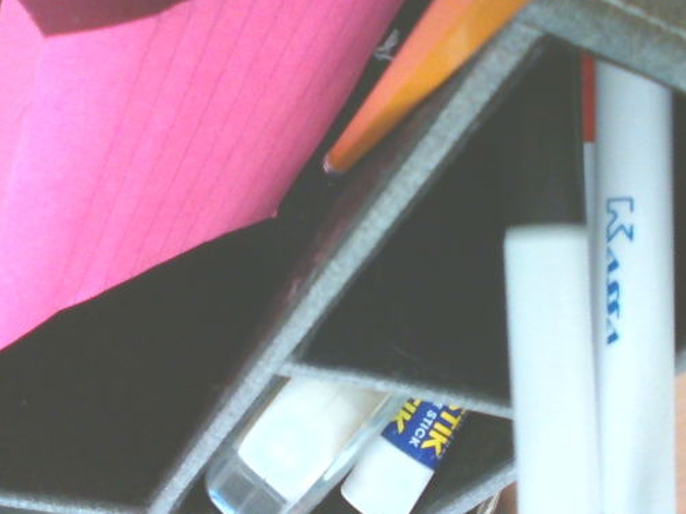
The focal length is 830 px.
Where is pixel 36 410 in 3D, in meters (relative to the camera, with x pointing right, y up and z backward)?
(-0.078, -0.039, -0.217)

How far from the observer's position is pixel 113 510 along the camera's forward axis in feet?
0.69

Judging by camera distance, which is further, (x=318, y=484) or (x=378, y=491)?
(x=378, y=491)

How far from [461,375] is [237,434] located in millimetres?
52

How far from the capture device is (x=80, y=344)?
0.23 m

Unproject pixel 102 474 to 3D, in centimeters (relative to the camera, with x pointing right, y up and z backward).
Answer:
(-6.0, -5.5, -21.4)

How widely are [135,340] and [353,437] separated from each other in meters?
0.09

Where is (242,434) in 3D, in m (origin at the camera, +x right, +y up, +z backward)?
(-0.022, -0.039, -0.183)

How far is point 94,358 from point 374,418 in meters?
0.09

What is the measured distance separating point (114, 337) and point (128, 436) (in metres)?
0.03

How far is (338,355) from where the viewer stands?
16.2 cm

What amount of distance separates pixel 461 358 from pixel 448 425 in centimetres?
5.9

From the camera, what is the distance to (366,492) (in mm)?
228

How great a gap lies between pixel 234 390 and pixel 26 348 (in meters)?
0.09

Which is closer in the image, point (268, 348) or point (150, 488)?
point (268, 348)

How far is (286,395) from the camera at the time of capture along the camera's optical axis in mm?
178

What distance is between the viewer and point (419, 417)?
0.23 m

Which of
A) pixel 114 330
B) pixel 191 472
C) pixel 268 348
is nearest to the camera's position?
pixel 268 348

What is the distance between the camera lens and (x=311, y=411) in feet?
0.58

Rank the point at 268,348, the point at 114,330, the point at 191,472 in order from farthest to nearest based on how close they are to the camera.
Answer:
the point at 114,330, the point at 191,472, the point at 268,348

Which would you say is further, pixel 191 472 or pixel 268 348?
pixel 191 472

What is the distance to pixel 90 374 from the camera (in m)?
0.23

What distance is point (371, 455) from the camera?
0.23 m
